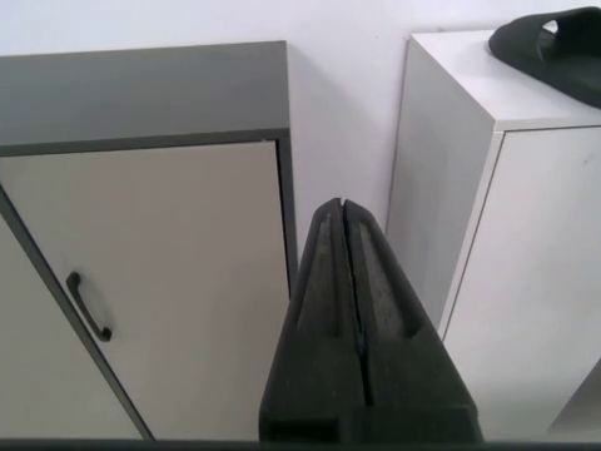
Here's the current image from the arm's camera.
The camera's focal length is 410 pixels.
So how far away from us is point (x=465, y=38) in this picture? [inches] 19.9 inches
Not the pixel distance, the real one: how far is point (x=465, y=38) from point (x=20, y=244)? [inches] 21.3 inches
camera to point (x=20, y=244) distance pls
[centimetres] 38.6 centimetres
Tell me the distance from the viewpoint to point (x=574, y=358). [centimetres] 56.9 centimetres
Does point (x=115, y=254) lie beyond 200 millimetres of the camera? yes
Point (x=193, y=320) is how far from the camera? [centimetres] 45.5 centimetres
